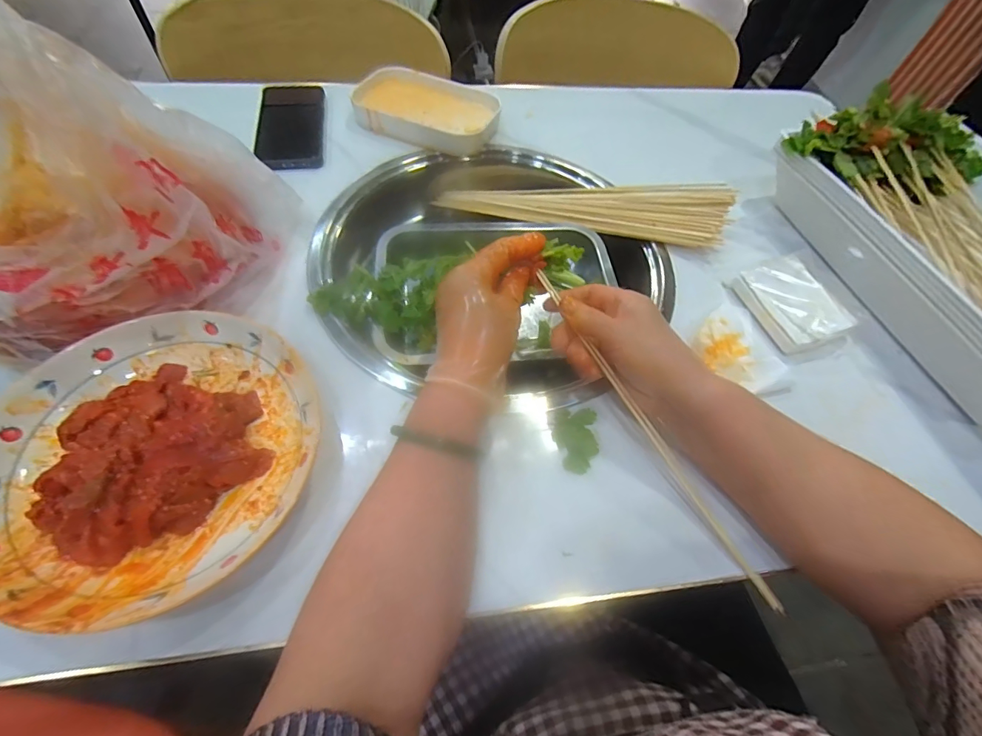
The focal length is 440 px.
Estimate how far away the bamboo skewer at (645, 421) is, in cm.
35.8
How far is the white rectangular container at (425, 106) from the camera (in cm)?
60.0
